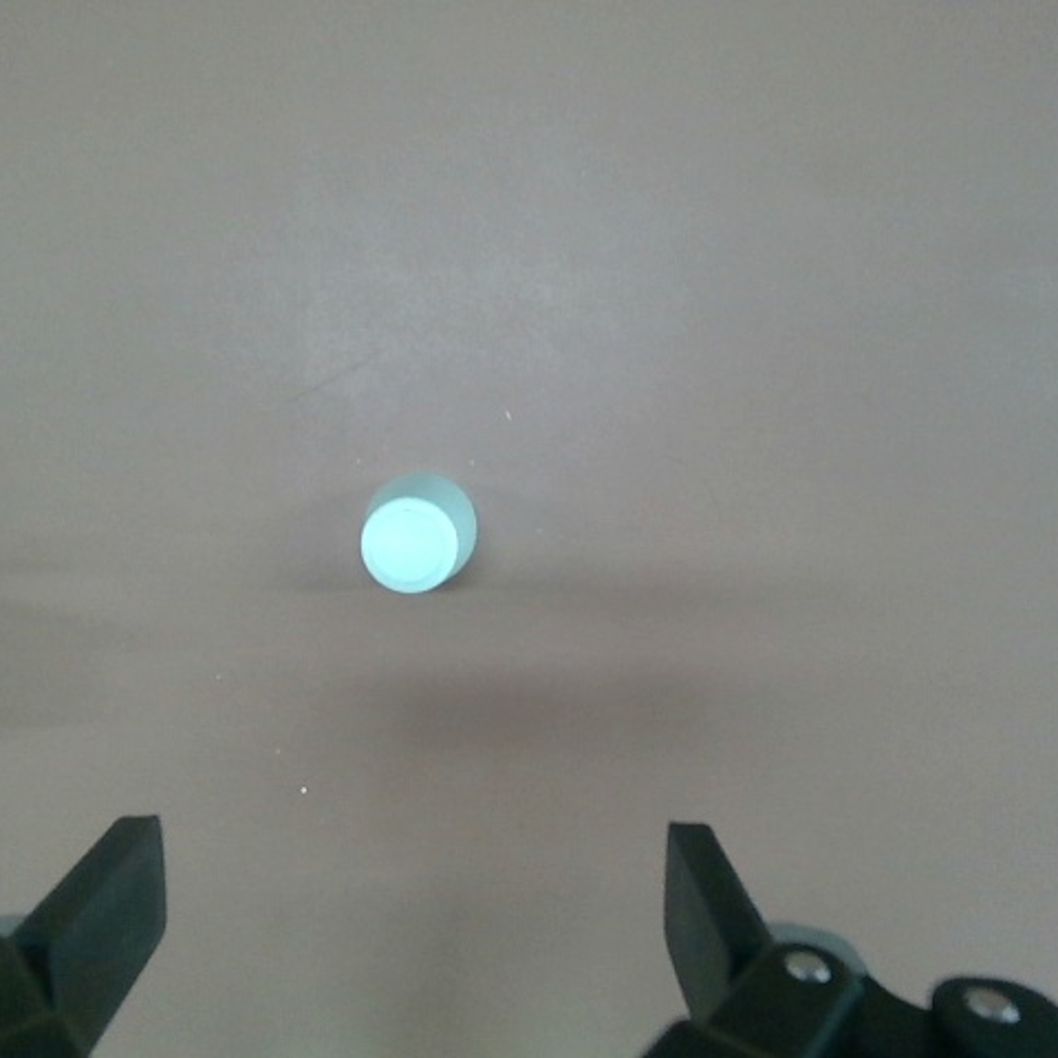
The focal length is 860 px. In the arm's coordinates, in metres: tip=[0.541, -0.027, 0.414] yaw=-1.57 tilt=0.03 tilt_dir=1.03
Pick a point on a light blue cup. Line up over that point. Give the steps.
Light blue cup: pixel (422, 527)
Going straight down, the gripper lands at: (472, 558)
Error right in the picture ≈ -0.027 m
Error up in the picture ≈ 0.030 m
Picture right, in the arm's axes = (cos(yaw), sin(yaw)) = (cos(-1.57), sin(-1.57)) = (0.001, -1.000)
Picture up, in the arm's axes = (-sin(yaw), cos(yaw)) = (1.000, 0.001)
Move = error right · picture right + error up · picture up = -0.027 · (0.001, -1.000) + 0.030 · (1.000, 0.001) = (0.030, 0.027) m
Target = tip + move = (0.541, -0.027) + (0.030, 0.027) = (0.571, 0.000) m
Length of the move = √(0.030² + 0.027²) = 0.040 m
Lined up already (within 0.02 m)? 0.040 ≥ 0.02, so no
